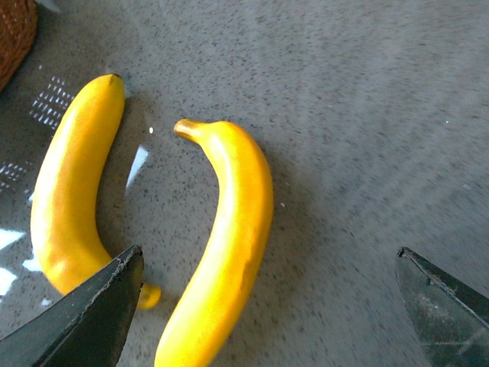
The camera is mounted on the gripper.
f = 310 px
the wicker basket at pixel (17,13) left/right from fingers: Left 23.1 cm.
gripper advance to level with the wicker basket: 26.5 cm.
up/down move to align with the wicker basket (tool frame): Up 6.9 cm.
